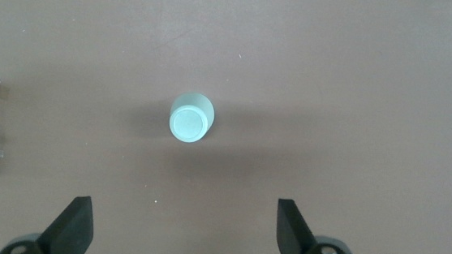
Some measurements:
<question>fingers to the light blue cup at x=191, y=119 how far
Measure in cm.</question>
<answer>29.7 cm</answer>
